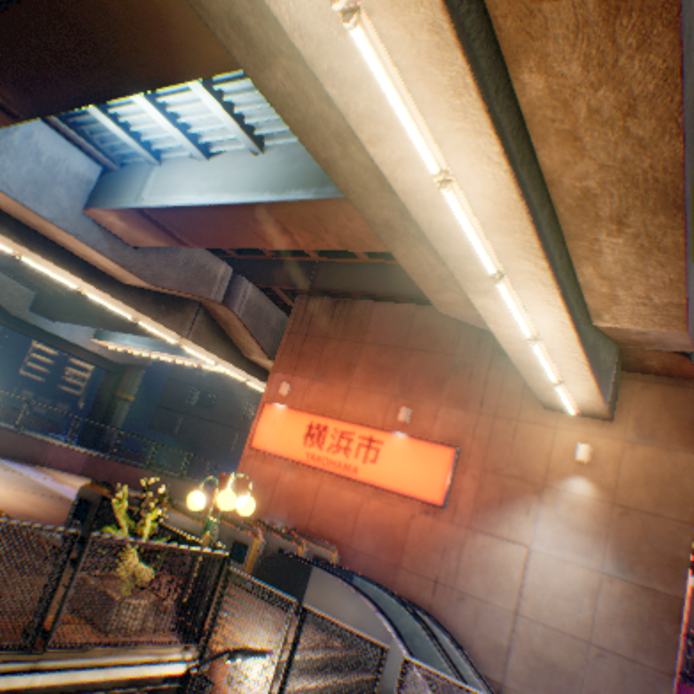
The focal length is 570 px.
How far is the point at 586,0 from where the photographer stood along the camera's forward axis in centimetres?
491

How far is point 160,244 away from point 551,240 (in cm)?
1157

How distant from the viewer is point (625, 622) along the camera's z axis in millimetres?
13144

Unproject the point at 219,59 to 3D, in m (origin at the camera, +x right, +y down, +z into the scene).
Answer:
(-1.86, -4.16, 7.86)

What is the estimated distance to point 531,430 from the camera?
15375mm

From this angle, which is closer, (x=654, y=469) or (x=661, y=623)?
(x=661, y=623)

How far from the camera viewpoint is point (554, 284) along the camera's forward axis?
8.59 meters

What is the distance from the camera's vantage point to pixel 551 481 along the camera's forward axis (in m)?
14.7

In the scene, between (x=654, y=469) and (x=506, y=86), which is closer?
(x=506, y=86)

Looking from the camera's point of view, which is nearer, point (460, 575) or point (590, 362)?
point (590, 362)

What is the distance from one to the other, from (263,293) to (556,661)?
14.9 metres

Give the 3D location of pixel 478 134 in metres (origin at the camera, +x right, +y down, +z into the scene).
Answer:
(1.28, -2.16, 5.86)

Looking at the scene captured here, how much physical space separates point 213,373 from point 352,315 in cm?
3919

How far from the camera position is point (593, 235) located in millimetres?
8251

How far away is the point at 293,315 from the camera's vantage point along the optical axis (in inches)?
801

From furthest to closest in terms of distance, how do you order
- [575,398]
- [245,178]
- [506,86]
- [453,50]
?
[575,398] > [245,178] > [506,86] > [453,50]

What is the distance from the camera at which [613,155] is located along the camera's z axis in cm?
663

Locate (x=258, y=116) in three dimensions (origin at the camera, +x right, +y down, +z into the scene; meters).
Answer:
(-1.90, -4.87, 11.61)

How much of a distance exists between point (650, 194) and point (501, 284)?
228 cm

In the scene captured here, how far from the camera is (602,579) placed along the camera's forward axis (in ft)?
44.6

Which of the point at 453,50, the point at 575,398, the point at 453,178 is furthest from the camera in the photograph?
the point at 575,398

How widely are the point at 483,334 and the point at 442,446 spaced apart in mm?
3434

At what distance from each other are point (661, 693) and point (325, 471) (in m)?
8.92
